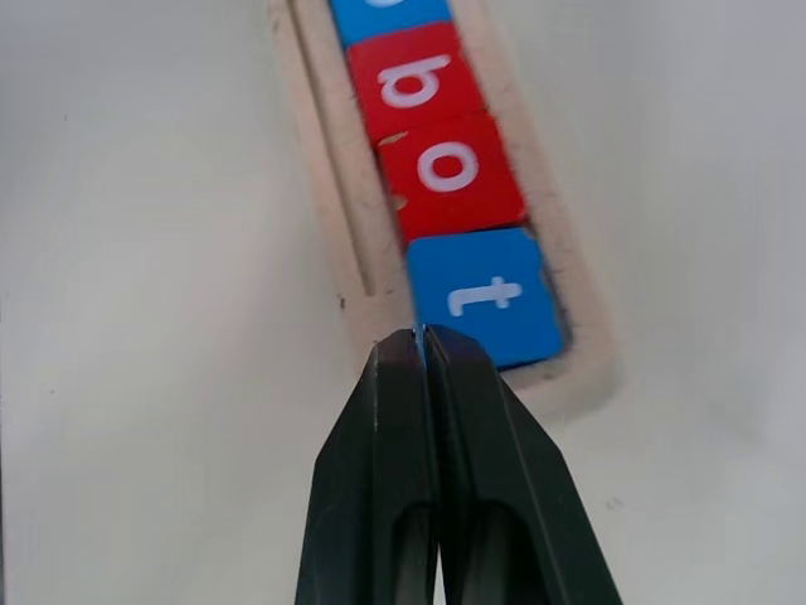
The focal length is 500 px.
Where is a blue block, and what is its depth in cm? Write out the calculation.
Position in the image: (480, 286)
Edges: (416, 311), (548, 288)
Span in the image = sqrt((548 - 416)^2 + (311 - 288)^2) = 134 px
Real span ≈ 3.3 cm
Distance from the camera = focal length * real span / span in the image = 500 * 3.3 / 134 = 12.3 cm
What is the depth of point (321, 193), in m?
0.136
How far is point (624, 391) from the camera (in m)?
0.120
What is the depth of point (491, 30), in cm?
14.5
